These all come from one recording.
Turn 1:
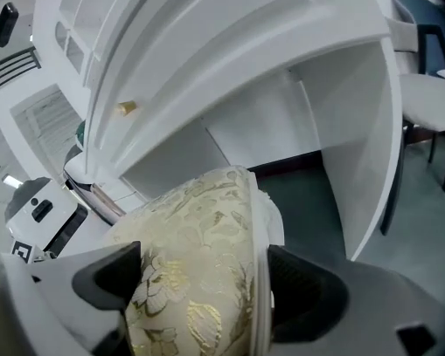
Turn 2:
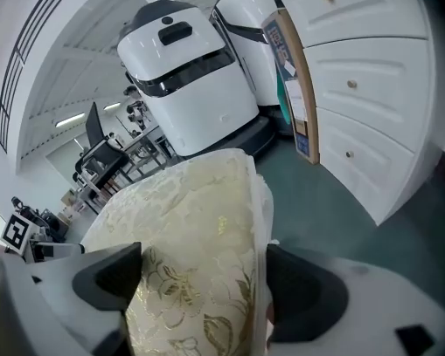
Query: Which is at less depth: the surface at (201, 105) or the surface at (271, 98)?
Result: The surface at (201, 105)
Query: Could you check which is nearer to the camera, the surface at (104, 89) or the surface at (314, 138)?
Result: The surface at (314, 138)
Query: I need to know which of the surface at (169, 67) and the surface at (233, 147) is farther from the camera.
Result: The surface at (233, 147)
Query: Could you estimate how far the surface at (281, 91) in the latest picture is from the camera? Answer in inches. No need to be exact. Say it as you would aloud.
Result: Twenty-four inches
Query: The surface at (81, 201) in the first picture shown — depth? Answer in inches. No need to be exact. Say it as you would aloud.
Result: Thirty-one inches
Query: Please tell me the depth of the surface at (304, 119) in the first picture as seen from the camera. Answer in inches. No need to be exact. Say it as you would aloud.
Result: Twenty-five inches
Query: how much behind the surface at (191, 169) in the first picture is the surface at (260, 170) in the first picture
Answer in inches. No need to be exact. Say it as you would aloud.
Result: Ten inches
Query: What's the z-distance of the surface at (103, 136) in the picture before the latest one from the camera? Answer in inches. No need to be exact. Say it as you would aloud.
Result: Nine inches
